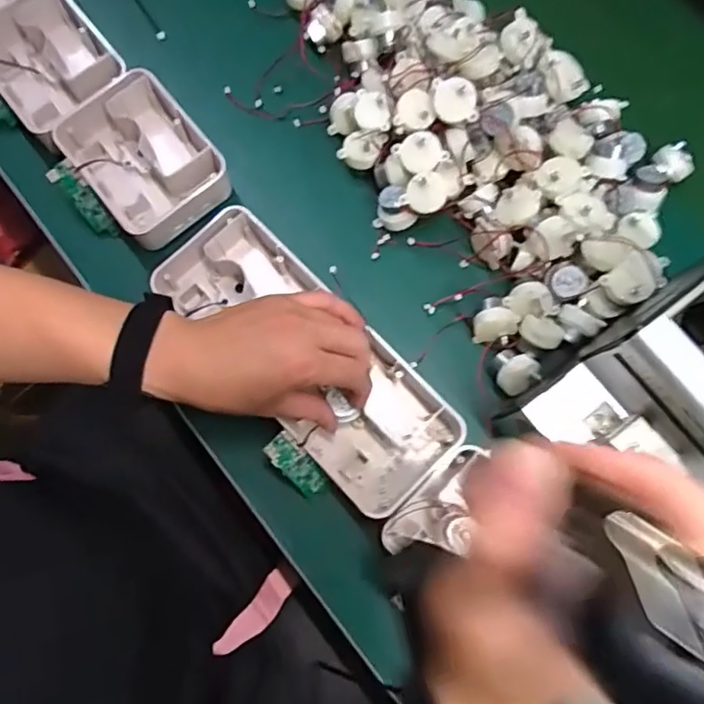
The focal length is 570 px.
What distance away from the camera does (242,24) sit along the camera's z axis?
0.526 m

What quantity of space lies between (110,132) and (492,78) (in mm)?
333

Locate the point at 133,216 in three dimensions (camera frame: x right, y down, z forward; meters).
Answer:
(-0.189, -0.117, 0.484)

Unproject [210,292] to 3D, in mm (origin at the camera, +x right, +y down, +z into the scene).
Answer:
(-118, -49, 467)

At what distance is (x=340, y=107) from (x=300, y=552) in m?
0.372

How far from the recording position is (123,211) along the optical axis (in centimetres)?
48.1

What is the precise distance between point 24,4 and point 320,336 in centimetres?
40.8

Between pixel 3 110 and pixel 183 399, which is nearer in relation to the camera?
pixel 183 399

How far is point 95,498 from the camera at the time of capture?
0.499 metres

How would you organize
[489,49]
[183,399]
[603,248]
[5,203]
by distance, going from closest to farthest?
[183,399]
[603,248]
[489,49]
[5,203]

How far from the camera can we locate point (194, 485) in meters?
0.535

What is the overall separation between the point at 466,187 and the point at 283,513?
0.307 m

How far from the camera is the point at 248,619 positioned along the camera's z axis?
1.693 feet

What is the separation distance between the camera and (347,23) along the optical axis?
50.8 centimetres

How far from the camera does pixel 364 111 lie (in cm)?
47.5

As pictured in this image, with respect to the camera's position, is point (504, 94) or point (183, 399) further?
point (504, 94)

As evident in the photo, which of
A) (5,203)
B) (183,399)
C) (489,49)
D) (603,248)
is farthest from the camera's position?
(5,203)

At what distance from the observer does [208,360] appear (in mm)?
354

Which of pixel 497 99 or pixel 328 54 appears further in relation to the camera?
pixel 328 54

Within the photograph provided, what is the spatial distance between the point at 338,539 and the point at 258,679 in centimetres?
17.2

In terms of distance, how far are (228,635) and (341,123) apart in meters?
0.458

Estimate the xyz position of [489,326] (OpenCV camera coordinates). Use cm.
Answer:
(10.8, -2.0, 45.9)

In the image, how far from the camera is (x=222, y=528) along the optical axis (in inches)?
21.13
